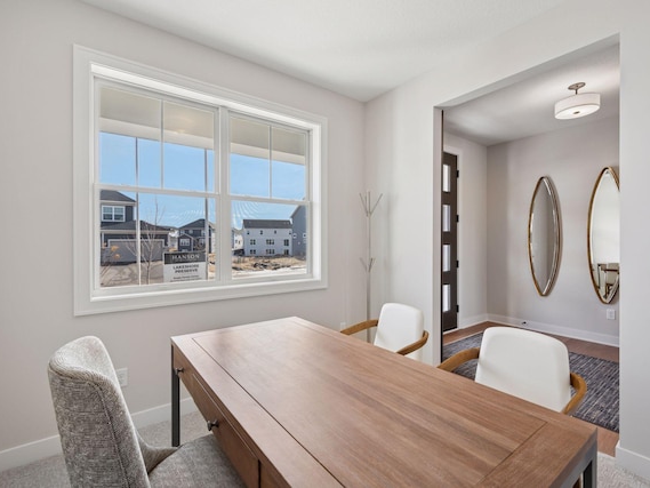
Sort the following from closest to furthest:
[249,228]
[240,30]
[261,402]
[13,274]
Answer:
[261,402], [13,274], [240,30], [249,228]

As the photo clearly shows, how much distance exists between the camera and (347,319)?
3.42 meters

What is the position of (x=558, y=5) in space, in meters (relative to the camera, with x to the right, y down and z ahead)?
(1.50, -1.54, 2.13)

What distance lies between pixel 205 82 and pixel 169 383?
230 centimetres

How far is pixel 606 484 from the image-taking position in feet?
5.84

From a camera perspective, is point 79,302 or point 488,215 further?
point 488,215

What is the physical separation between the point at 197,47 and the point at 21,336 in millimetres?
2302

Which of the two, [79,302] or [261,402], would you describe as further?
[79,302]

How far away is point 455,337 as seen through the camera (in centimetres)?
440

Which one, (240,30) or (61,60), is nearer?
(61,60)

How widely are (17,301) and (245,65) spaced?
234 cm

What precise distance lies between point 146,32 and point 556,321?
5.65 m

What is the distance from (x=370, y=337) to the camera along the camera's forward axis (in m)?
3.50

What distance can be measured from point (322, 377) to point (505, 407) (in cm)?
60

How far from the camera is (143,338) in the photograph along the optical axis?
221 cm

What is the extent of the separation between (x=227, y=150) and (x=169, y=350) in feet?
5.44

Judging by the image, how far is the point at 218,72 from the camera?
8.42 feet

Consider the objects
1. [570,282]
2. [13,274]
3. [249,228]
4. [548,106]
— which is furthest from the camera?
[570,282]

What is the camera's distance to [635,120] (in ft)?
6.15

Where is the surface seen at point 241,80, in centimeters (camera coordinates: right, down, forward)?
(-71, -138, 269)

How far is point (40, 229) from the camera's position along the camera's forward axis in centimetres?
187

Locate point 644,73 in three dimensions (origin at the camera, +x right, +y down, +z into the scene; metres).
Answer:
(1.76, -0.94, 1.84)

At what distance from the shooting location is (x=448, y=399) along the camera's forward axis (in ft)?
3.47
